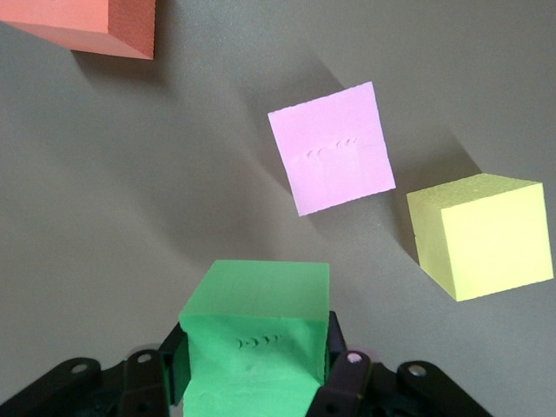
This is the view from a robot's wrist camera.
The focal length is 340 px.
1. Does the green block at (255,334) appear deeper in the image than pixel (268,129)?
no
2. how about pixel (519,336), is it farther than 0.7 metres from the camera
no
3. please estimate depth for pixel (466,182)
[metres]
roughly 0.241 metres
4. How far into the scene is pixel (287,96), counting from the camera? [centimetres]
roughly 24.5 centimetres
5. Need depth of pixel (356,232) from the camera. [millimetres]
roughly 265 millimetres
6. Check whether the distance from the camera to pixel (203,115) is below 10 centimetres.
no
